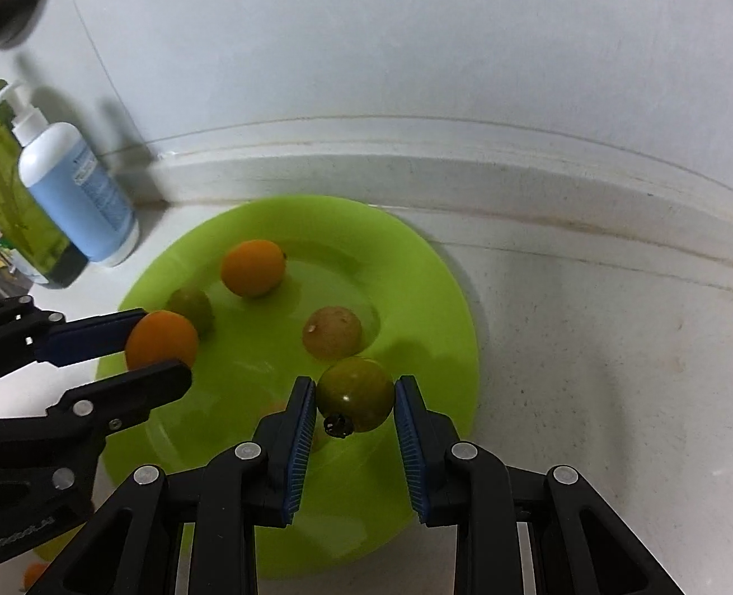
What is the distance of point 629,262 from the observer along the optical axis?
186 mm

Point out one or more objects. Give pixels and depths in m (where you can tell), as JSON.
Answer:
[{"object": "green tomato", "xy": [356, 393], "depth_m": 0.111}, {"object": "small orange fruit", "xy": [35, 575]}, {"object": "whole white pump bottle", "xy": [76, 194], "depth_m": 0.176}]

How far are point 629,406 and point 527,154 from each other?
0.516ft

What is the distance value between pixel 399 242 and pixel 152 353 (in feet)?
0.448

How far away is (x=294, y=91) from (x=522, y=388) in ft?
0.701

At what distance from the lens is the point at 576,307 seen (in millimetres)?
176

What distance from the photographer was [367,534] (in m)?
0.114

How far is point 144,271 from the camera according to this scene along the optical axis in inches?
7.97

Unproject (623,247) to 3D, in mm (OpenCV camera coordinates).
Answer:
(183, -35, 193)

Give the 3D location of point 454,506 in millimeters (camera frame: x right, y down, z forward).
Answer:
(20, 47, 66)

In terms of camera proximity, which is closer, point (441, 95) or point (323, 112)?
point (441, 95)

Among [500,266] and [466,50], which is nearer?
[466,50]

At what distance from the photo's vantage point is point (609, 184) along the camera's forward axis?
170mm

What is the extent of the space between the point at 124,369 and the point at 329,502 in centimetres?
14.5

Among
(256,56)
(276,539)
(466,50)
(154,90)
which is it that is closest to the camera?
(276,539)

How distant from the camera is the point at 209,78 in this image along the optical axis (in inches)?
6.99

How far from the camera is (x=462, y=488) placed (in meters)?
0.070

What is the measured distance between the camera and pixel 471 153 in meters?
0.188
